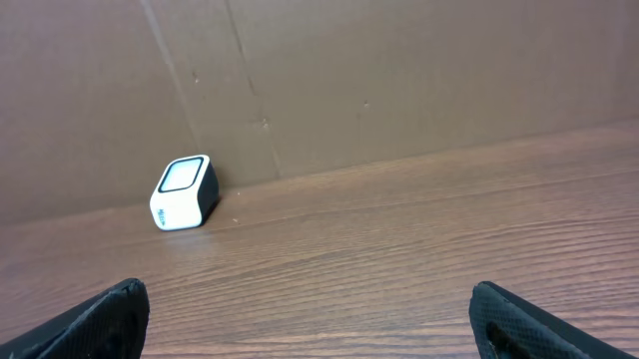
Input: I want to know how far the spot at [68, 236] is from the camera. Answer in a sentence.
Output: The distance between the lens and the spot at [68, 236] is 63.5 centimeters.
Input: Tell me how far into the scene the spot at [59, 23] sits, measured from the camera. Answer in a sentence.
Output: The estimated depth of the spot at [59, 23] from the camera is 56.5 centimeters.
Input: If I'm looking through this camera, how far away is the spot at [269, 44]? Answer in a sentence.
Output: From where the picture was taken, the spot at [269, 44] is about 54.9 centimeters away.
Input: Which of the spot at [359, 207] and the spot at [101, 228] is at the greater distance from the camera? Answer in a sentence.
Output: Checking the spot at [359, 207] against the spot at [101, 228], the farther from the camera turns out to be the spot at [101, 228].
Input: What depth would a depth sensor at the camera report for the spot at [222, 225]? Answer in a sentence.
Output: The photo places the spot at [222, 225] at a depth of 53.6 centimeters.
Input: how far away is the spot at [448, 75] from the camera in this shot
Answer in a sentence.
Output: In this image, the depth of the spot at [448, 75] is roughly 54.2 centimeters.
